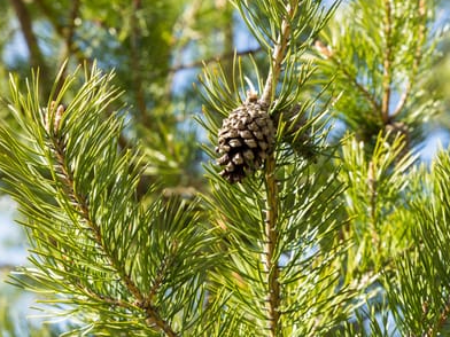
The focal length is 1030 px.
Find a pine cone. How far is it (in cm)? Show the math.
Pixel: (245, 139)
Edge pixels: (230, 181), (257, 96)
Size in pixels = sqrt((257 - 230)^2 + (181 - 96)^2) = 89 px
Actual size ≈ 4.8 cm
Distance = focal length * actual size / size in pixels = 1030 * 4.8 / 89 = 55.6 cm
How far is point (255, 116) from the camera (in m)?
0.555
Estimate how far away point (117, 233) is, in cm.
58.6
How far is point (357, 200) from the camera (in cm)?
71.2
